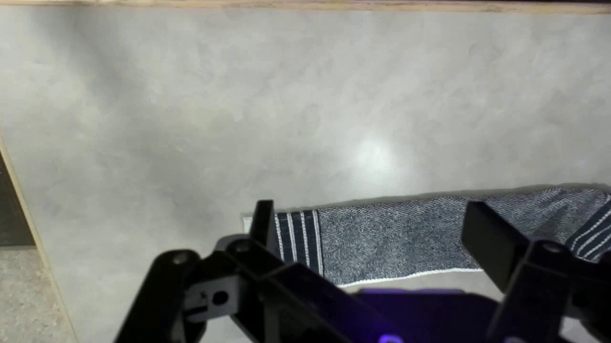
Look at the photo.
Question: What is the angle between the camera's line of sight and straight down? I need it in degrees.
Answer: 27

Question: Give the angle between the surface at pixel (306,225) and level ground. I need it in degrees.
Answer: 1

